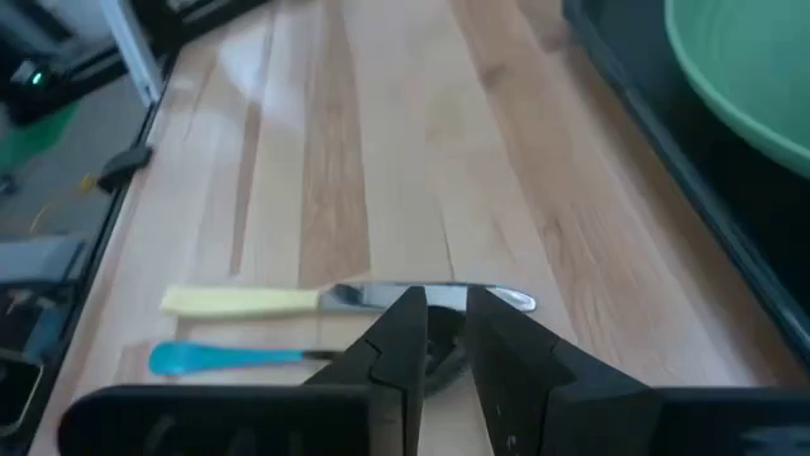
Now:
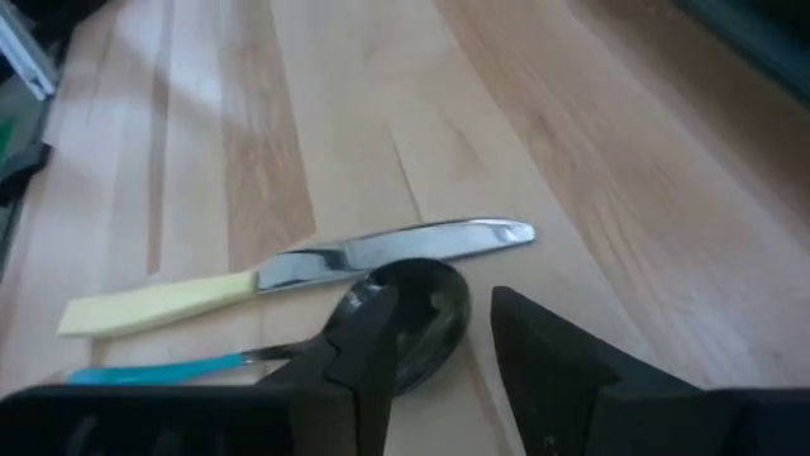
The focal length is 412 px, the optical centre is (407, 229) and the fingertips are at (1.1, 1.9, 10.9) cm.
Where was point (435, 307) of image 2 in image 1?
[454, 344]
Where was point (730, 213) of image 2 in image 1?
[676, 320]
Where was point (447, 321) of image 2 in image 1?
[462, 358]
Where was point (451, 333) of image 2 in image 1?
[460, 364]
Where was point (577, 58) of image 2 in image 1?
[591, 178]
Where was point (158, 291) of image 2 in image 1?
[240, 292]
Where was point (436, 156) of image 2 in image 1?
[472, 231]
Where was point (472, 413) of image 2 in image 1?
[469, 427]
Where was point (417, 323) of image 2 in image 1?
[439, 353]
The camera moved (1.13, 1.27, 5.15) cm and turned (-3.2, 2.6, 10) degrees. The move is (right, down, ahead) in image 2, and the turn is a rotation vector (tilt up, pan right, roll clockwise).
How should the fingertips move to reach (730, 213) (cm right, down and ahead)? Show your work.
Same point in image 1: (676, 320)
Lens distortion: small
Corrected for the turn = (676, 320) rotated by (3.2, -2.6, -10) degrees = (657, 249)
Shift in x = 657 - 730 = -73 px
Pixels from centre = 657 - 407 = 250 px
Depth = (focal length * move right - pixels from centre * move ahead) / shift = (412 * 1.13 - 250 * 5.15) / (-73) = (465.56 - 1287.5) / (-73) = -821.94 / (-73) = 11.3 cm
Right of the camera: about 9.0 cm
Down from the camera: about -0.5 cm
Offset = (right, down, depth) - fingertips = (9.0, -0.5, 11.3) - (1.1, 1.9, 10.9) = (7.9, -2.4, 0.4) cm
Would closing now pinch that exact spot? no
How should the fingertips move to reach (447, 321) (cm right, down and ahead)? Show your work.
Same point in image 1: (462, 358)
Lens distortion: small
Corrected for the turn = (462, 358) rotated by (3.2, -2.6, -10) degrees = (462, 323)
Shift in x = 462 - 447 = 15 px
Pixels from centre = 462 - 407 = 55 px
Depth = (focal length * move right - pixels from centre * move ahead) / shift = (412 * 1.13 - 55 * 5.15) / 15 = (465.56 - 283.25) / 15 = 182.31 / 15 = 12.2 cm
Right of the camera = (x - centre x) * depth / focal length = (447 - 407) * 12.2 / 412 = 1.2 cm
Down from the camera = (y - centre y) * depth / focal length = (321 - 229) * 12.2 / 412 = 2.7 cm
Offset = (right, down, depth) - fingertips = (1.2, 2.7, 12.2) - (1.1, 1.9, 10.9) = (0.1, 0.8, 1.3) cm
Would closing now pinch that exact spot? maybe
